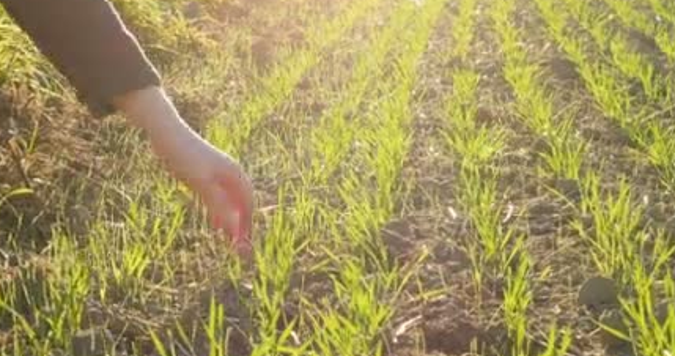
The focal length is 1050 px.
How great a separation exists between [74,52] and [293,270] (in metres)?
0.75

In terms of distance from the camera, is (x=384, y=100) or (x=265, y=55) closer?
(x=384, y=100)

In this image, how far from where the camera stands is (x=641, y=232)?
204 centimetres

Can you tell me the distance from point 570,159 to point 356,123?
34.9 inches

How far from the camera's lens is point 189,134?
4.60 feet

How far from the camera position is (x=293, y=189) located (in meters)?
2.54

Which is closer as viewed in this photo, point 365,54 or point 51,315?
point 51,315

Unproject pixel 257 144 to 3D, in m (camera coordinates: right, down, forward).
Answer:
(-0.24, -0.10, 3.15)

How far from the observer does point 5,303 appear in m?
1.82

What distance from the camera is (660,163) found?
2.62m

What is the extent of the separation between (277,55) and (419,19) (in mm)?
1585

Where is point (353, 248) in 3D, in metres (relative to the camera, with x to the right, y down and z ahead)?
(0.03, 0.14, 2.13)

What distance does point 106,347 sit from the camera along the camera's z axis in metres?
1.69

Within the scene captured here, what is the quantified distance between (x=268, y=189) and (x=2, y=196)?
65 centimetres

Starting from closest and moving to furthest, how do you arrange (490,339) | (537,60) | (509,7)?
(490,339)
(537,60)
(509,7)

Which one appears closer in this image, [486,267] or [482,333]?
[482,333]

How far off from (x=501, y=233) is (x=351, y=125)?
3.69ft

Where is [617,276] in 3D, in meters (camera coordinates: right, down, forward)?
(0.52, 0.18, 1.92)

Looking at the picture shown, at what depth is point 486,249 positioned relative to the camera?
81.9 inches

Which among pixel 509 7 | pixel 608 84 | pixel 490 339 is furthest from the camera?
pixel 509 7

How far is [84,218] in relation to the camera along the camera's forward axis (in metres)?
2.42

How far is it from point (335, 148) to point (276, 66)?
5.30ft

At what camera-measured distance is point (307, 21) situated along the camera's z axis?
640 cm
